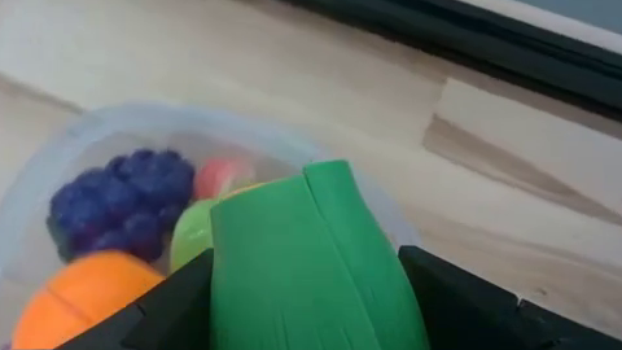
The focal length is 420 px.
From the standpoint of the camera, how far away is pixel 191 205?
164 mm

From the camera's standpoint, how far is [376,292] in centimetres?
7.6

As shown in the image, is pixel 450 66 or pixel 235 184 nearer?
pixel 235 184

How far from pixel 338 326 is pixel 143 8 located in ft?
0.714

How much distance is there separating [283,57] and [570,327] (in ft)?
0.605

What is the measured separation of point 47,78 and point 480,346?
0.238m

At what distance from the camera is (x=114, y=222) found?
15.1cm

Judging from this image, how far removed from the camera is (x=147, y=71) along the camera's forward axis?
0.716 feet

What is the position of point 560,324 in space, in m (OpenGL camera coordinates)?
(0.038, -0.023, -0.067)

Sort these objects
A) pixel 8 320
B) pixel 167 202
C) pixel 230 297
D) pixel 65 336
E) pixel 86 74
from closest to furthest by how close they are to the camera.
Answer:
pixel 230 297 < pixel 65 336 < pixel 167 202 < pixel 8 320 < pixel 86 74

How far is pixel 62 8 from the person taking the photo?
226 millimetres

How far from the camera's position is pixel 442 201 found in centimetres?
20.6

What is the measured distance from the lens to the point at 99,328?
0.202ft

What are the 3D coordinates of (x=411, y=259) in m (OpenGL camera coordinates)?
(0.023, -0.020, -0.098)

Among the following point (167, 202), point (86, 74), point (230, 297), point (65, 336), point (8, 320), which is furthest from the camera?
point (86, 74)

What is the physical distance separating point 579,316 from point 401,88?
132 mm

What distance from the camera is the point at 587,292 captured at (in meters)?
0.199

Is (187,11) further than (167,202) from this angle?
Yes

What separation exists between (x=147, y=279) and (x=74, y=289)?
2.1 centimetres

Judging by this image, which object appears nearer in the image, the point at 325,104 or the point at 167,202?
the point at 167,202

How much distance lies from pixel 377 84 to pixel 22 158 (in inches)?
7.37

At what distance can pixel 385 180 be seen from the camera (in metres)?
0.208

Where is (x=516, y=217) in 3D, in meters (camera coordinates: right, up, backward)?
(0.096, -0.020, -0.206)
